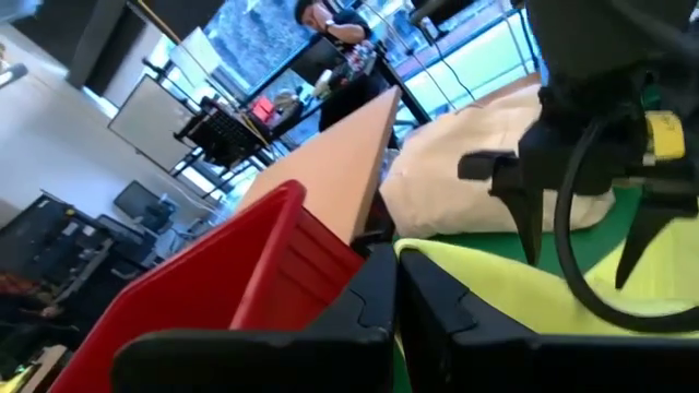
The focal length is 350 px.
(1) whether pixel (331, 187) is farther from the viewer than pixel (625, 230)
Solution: yes
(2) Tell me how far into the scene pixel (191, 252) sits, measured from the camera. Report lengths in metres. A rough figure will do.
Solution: 0.6 m
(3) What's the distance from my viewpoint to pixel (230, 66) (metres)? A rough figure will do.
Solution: 3.5 m
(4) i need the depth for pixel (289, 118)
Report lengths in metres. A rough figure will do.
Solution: 2.2 m
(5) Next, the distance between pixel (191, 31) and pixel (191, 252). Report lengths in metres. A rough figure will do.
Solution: 3.3 m
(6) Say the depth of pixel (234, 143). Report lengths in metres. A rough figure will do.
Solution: 2.4 m
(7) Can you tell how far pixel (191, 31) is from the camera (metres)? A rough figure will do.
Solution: 3.2 m
